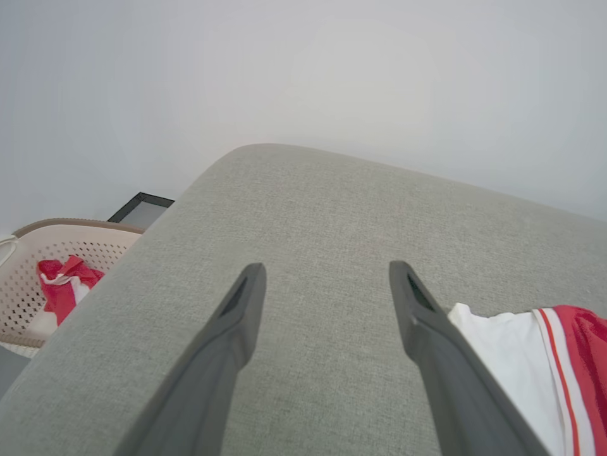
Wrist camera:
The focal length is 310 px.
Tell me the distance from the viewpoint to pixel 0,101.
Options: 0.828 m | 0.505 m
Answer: 0.505 m
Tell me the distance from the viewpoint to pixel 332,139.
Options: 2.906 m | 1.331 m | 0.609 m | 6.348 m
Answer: 0.609 m
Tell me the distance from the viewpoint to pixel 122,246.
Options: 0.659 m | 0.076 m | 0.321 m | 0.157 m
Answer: 0.659 m
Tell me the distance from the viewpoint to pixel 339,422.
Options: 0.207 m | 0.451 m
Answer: 0.207 m
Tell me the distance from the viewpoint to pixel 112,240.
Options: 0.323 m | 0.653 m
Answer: 0.653 m
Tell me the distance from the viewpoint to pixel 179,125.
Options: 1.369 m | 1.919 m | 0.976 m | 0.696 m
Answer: 0.696 m
